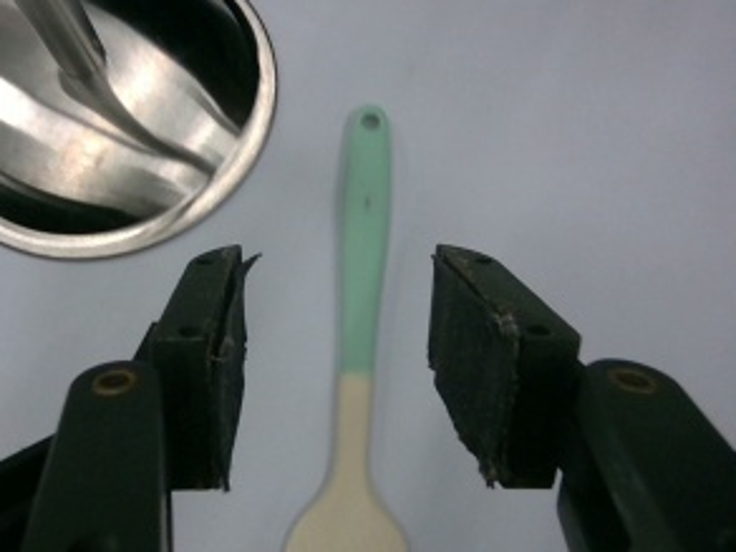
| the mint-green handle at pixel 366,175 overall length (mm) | 103 |
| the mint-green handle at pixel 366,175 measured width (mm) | 16 |
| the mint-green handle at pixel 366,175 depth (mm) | 210 |
